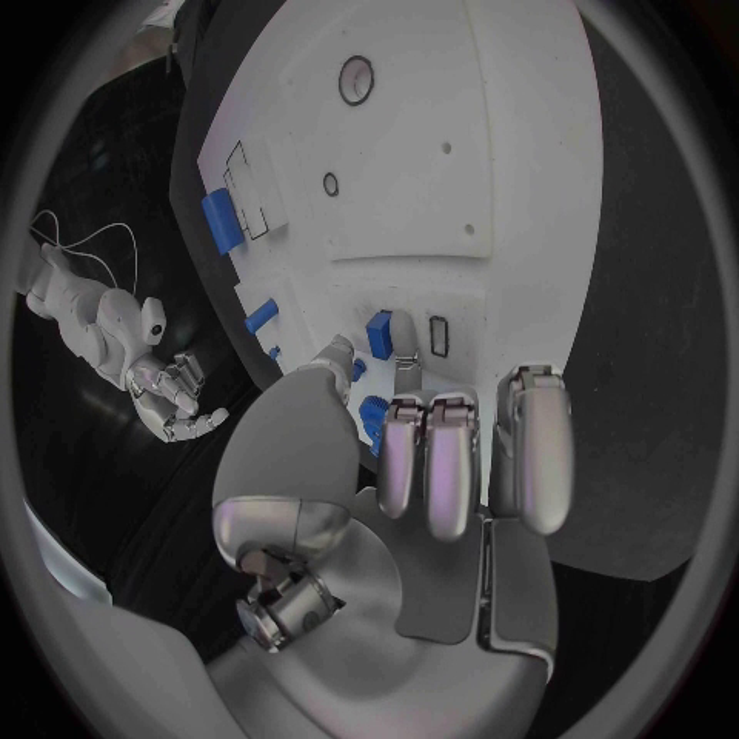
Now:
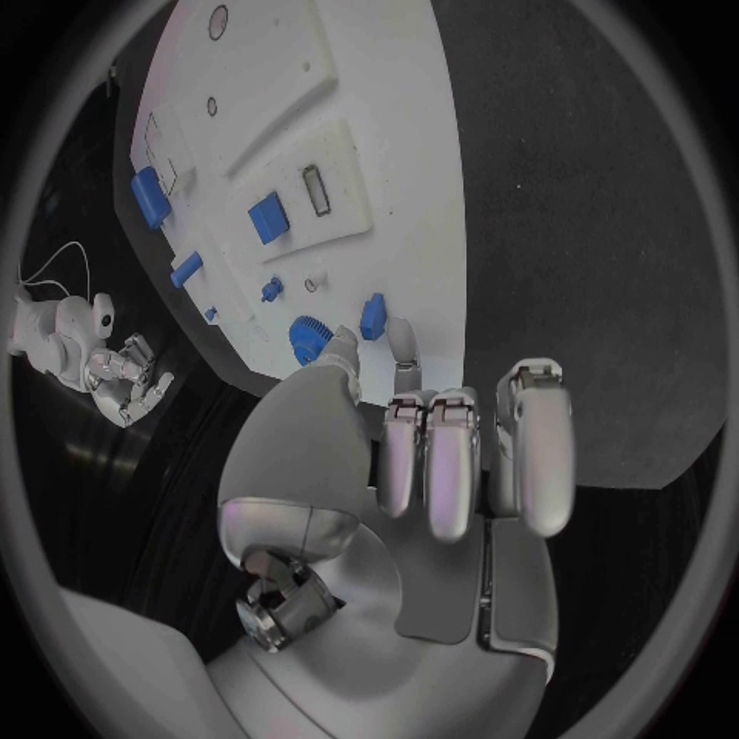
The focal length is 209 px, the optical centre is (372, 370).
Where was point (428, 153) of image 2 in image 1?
[542, 353]
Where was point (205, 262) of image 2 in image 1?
[280, 311]
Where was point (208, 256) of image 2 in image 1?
[285, 305]
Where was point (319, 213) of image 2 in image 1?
[434, 352]
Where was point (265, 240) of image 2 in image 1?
[377, 356]
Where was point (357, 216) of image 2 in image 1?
[470, 373]
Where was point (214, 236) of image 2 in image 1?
[296, 292]
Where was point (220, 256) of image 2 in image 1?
[299, 312]
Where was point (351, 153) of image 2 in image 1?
[482, 326]
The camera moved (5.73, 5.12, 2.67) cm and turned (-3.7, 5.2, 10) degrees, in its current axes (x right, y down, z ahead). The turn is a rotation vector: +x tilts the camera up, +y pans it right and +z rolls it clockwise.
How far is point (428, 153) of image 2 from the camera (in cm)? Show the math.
Same point in image 1: (542, 353)
Lens distortion: too large to triangulate
Depth ≈ 7.5 cm
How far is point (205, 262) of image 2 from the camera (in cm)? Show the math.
Same point in image 1: (280, 311)
Lens distortion: too large to triangulate
Depth ≈ 17.8 cm
